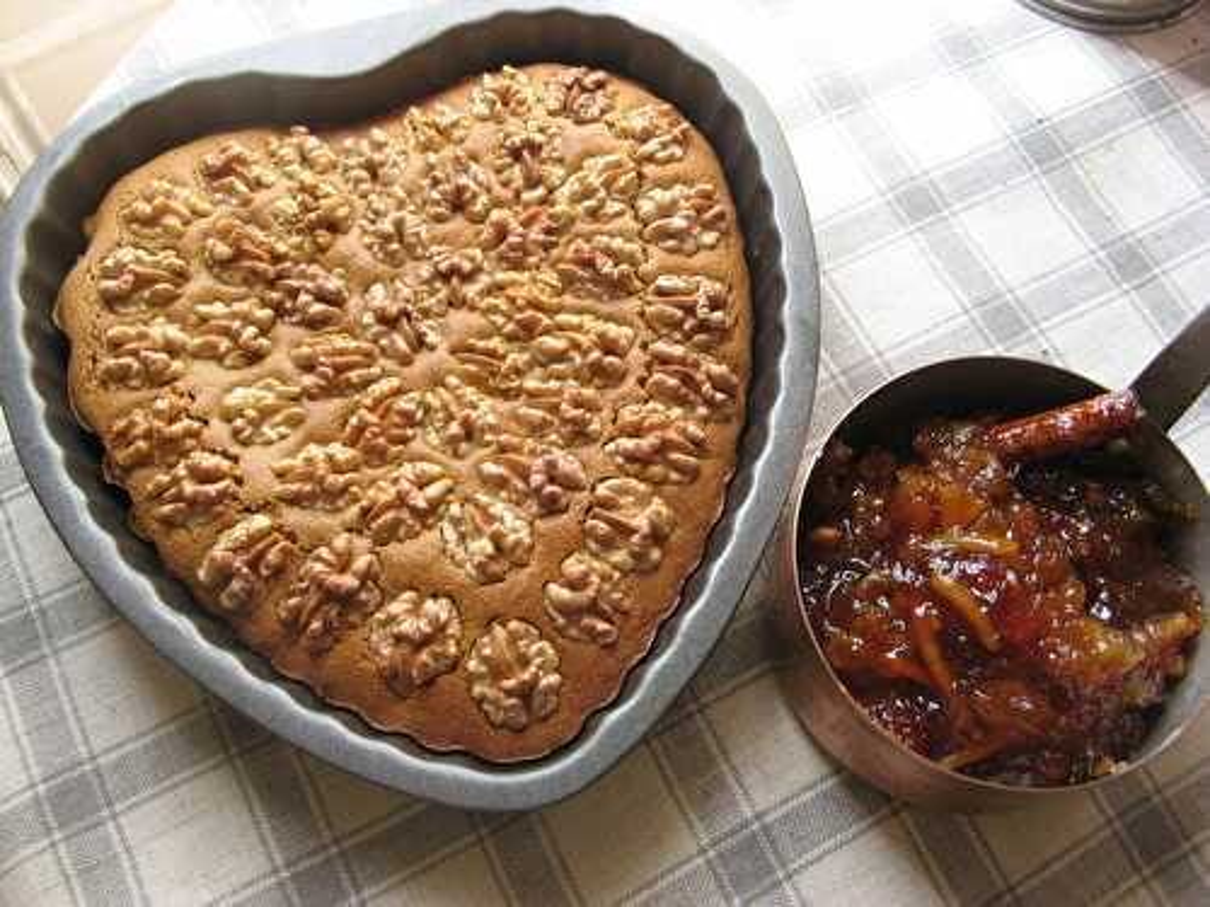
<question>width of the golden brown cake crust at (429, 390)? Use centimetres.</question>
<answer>~22.1 centimetres</answer>
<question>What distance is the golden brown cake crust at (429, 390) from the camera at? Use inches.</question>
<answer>~24.8 inches</answer>
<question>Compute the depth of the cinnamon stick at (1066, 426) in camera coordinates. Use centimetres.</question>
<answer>~60.5 centimetres</answer>
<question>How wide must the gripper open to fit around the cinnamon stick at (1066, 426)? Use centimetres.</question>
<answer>~1.4 centimetres</answer>
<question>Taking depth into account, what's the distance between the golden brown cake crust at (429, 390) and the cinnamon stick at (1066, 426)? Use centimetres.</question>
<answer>~19.9 centimetres</answer>
